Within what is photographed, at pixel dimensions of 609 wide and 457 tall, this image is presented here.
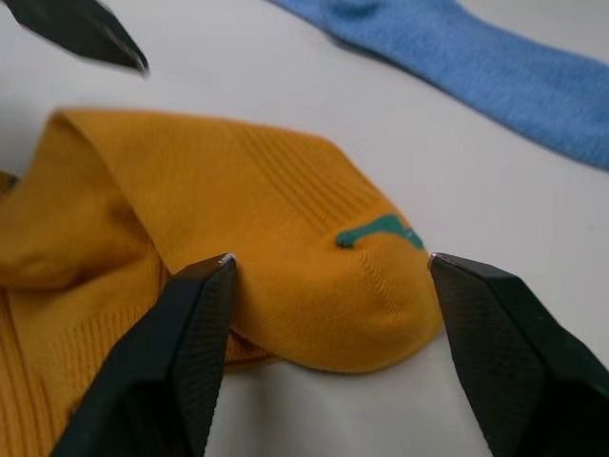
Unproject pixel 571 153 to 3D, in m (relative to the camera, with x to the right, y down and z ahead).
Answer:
(0.119, -0.033, 0.164)

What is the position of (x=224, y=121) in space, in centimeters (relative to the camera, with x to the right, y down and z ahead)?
(-2.8, -3.7, 13.0)

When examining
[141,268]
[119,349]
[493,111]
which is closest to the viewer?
[119,349]

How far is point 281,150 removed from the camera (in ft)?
0.436

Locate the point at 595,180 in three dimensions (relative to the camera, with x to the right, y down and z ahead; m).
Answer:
(0.124, -0.020, 0.156)

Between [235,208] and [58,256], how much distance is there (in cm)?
5.4

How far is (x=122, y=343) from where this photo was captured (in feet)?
0.208

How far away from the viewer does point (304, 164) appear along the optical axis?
0.437 ft

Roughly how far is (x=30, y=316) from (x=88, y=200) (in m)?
0.037

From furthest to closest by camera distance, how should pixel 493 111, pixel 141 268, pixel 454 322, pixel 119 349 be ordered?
1. pixel 493 111
2. pixel 141 268
3. pixel 454 322
4. pixel 119 349

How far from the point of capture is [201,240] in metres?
0.117

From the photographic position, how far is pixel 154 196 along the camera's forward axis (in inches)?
4.61

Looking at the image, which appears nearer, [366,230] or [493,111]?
[366,230]

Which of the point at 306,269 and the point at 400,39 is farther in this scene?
the point at 400,39

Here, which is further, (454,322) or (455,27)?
(455,27)

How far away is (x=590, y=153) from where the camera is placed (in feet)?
0.528

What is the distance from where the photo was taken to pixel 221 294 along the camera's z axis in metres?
0.089

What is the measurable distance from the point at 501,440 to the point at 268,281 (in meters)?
0.064

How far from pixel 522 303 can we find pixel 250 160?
91mm

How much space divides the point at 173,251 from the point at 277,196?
37mm

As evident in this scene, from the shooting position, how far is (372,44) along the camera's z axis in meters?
0.208

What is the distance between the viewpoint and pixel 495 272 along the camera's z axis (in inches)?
3.17
